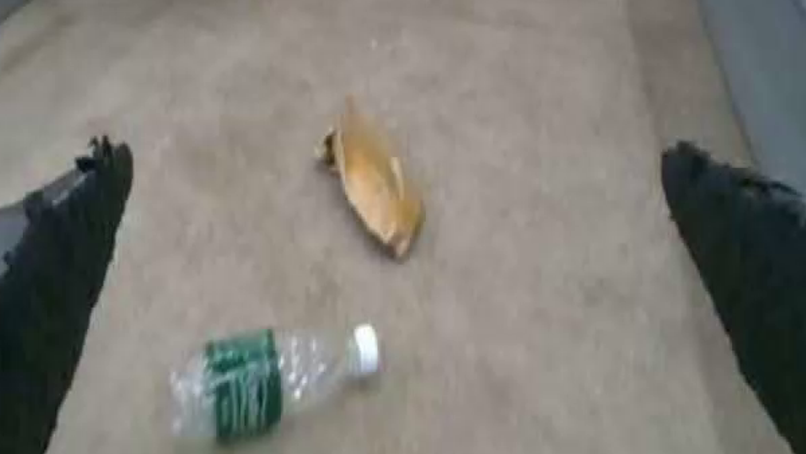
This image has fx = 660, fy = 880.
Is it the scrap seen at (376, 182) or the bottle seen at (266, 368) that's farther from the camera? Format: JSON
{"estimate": "scrap"}
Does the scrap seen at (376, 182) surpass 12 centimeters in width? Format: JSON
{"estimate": false}
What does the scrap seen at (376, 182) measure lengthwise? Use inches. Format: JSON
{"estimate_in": 6.3}
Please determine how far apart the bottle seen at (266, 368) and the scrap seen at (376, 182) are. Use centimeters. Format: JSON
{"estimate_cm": 26.3}
